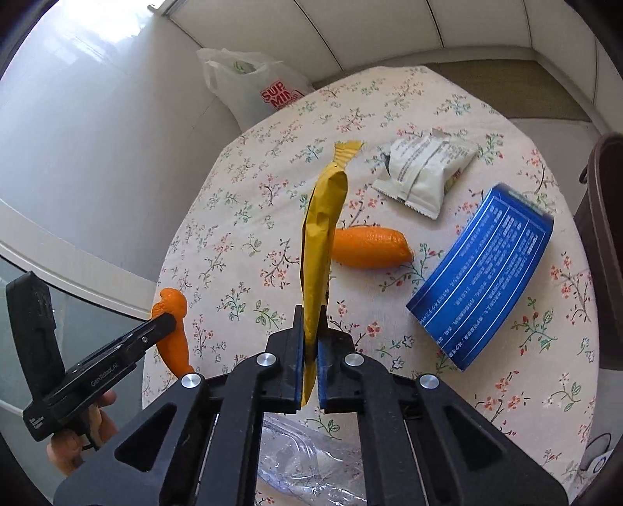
* **the point at (342, 287) distance to camera (cm):** 20.8
* **more distant: the white wrapper @ (422, 175) or the yellow snack wrapper @ (321, 233):** white wrapper
* **relative depth the point at (225, 232) wrt the blue box @ (486, 272) (cm):** 21.7
* **d(the blue box @ (486, 272), the yellow snack wrapper @ (321, 233)) (cm):** 11.0
* **camera-to-point at (289, 80) distance (cm):** 65.5
* **range to the point at (370, 73) (cm):** 32.1
* **range delta the point at (252, 225) minus the point at (442, 366) (cm):** 16.7
* **estimated depth of the point at (154, 132) (cm):** 50.5
